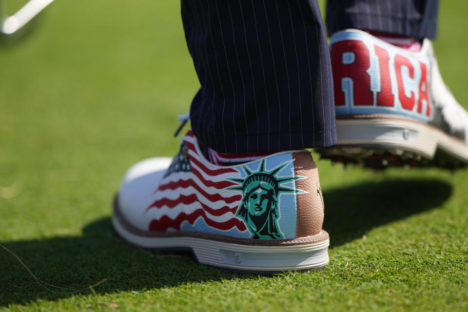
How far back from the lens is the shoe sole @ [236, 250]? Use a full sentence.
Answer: Along the camera's viewing axis, the shoe sole @ [236, 250] is 60.7 cm out.
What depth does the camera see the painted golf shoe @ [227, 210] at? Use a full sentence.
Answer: From the viewpoint of this photo, the painted golf shoe @ [227, 210] is 61.4 cm away.
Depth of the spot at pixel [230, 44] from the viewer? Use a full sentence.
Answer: The spot at pixel [230, 44] sits 60.1 cm from the camera.
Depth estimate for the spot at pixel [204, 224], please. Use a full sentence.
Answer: The spot at pixel [204, 224] is at a depth of 64.2 cm.
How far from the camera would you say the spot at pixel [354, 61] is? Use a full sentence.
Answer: The spot at pixel [354, 61] appears at a camera distance of 68.1 cm.
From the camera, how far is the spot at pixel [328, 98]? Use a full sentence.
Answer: Relative to the camera, the spot at pixel [328, 98] sits at a depth of 60.3 cm.
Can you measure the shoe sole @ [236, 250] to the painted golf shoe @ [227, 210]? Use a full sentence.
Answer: As the crow flies, the shoe sole @ [236, 250] to the painted golf shoe @ [227, 210] is 3.9 cm.
